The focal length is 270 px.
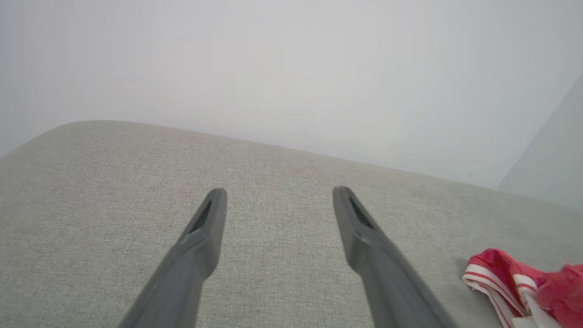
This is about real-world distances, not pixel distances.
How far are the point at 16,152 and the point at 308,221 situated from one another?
0.385 m

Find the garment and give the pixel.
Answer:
[575, 297]

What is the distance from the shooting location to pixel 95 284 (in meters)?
0.193

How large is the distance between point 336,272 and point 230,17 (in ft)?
1.547

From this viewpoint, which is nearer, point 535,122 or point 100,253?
point 100,253

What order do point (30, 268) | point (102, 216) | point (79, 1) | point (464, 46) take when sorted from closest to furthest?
point (30, 268)
point (102, 216)
point (79, 1)
point (464, 46)

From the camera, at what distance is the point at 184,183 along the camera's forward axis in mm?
310

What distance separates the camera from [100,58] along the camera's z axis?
50.0cm

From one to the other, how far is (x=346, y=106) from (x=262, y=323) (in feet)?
1.645

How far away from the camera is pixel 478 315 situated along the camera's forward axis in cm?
24.7

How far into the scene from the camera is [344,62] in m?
0.552

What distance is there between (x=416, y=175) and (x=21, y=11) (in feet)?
2.603

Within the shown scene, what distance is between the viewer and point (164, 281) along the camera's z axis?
68 millimetres

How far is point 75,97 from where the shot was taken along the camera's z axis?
53.3cm

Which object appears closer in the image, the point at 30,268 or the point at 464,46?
the point at 30,268

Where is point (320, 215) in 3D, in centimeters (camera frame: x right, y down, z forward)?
(3.4, 5.9, 31.1)

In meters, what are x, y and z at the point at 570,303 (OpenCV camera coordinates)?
(0.215, 0.109, 0.201)

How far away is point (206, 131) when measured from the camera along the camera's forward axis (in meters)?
0.600
